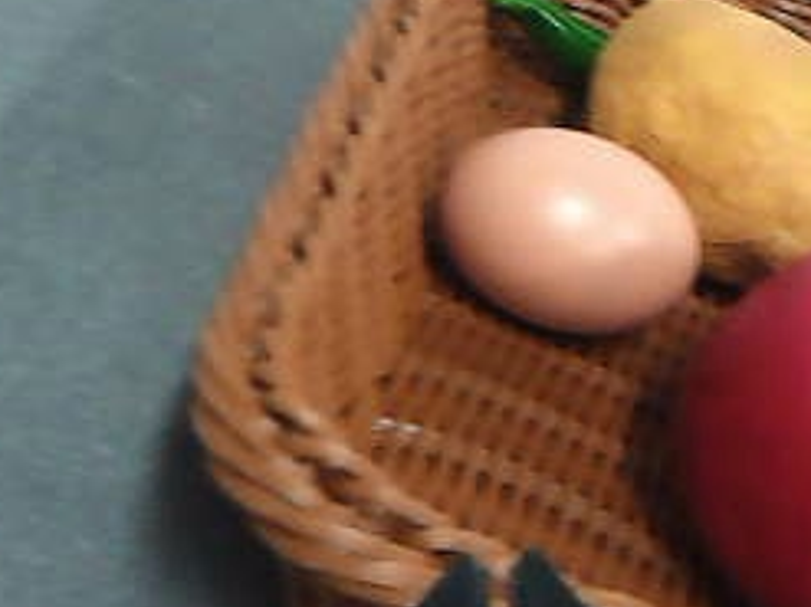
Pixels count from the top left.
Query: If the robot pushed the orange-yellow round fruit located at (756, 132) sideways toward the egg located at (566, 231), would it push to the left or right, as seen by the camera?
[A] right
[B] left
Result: B
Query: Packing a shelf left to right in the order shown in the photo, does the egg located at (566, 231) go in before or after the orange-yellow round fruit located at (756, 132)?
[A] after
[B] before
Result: B
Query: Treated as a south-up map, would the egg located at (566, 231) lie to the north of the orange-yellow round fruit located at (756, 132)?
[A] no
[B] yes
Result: B
